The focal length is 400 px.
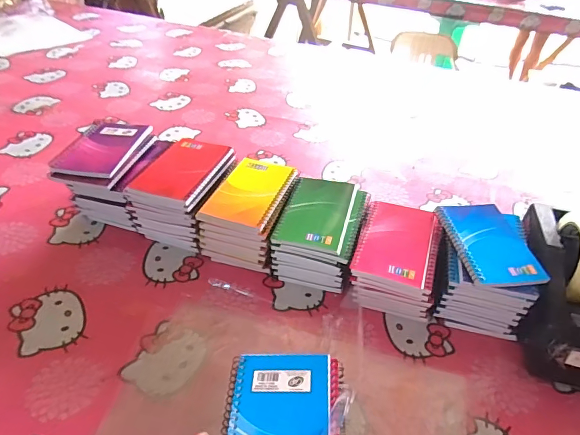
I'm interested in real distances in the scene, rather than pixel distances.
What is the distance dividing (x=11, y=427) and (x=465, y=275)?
0.461 m

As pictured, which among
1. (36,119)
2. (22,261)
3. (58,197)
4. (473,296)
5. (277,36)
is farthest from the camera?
(277,36)

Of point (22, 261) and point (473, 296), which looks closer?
point (473, 296)

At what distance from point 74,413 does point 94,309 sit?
11.6 centimetres

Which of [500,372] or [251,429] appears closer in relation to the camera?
[251,429]

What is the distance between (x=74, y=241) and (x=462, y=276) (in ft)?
1.639

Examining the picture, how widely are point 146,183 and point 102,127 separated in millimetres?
180

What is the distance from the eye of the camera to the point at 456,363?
43.1cm

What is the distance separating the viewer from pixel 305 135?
2.609ft

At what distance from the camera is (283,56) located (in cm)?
113.7

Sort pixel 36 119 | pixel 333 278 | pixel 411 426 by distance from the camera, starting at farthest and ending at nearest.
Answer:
pixel 36 119 → pixel 333 278 → pixel 411 426

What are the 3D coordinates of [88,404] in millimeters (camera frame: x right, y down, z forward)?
(-191, 179, 405)

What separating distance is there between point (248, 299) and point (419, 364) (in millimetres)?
210

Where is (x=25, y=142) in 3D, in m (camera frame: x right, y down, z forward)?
(-0.457, -0.131, 0.746)

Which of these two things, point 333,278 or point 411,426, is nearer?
point 411,426

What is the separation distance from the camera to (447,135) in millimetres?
792

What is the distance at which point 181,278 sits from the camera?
0.520m

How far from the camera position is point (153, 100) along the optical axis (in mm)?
887

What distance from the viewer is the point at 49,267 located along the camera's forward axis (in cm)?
53.1

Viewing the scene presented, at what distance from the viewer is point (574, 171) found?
68.3 cm

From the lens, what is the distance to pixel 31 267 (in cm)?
52.9

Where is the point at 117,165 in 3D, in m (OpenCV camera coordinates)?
(-0.229, -0.070, 0.563)

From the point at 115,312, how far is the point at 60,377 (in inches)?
3.15
